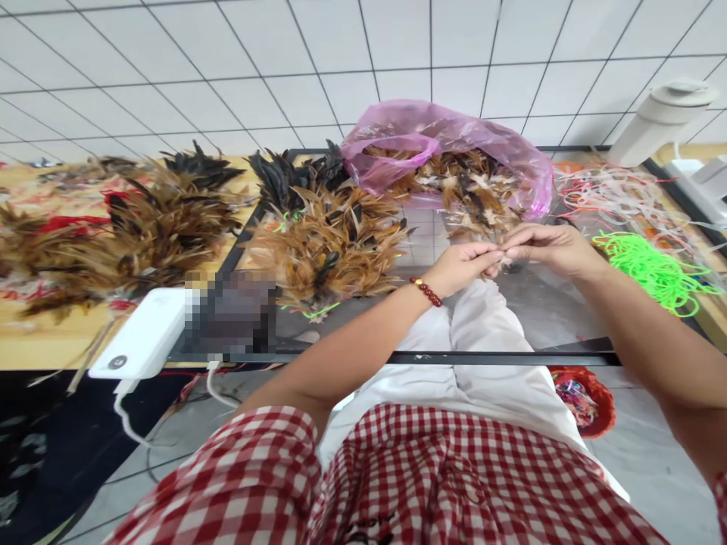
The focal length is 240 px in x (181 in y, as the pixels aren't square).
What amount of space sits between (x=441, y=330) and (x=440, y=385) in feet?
0.484

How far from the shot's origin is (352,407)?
1.386ft

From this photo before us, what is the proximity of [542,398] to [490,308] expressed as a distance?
8.49 inches

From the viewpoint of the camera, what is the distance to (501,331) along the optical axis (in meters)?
0.422

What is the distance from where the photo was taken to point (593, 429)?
559 millimetres

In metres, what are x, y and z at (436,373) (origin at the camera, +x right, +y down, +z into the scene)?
(0.140, 0.259, 0.440)

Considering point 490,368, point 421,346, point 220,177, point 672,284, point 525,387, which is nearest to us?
point 672,284

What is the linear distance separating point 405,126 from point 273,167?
0.246 m

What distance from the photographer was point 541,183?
0.354 m

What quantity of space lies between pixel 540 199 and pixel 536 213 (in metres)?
0.031

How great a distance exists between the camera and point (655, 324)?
0.578 ft

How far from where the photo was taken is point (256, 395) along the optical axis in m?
0.241

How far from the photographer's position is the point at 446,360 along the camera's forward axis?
0.273m

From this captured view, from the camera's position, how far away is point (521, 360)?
252mm

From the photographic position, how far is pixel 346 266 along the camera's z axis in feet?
1.136

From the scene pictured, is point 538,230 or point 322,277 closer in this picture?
point 538,230

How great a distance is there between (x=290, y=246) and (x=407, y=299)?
218mm

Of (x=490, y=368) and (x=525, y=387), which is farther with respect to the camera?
(x=490, y=368)

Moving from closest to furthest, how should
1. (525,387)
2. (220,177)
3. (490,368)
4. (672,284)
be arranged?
(672,284) < (525,387) < (490,368) < (220,177)

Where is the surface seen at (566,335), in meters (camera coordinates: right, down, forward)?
(0.872, 0.368, 0.858)

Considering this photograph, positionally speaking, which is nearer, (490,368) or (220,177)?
(490,368)

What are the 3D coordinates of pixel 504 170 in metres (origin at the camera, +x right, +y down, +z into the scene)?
(0.277, -0.269, 0.426)

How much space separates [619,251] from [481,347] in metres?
0.319
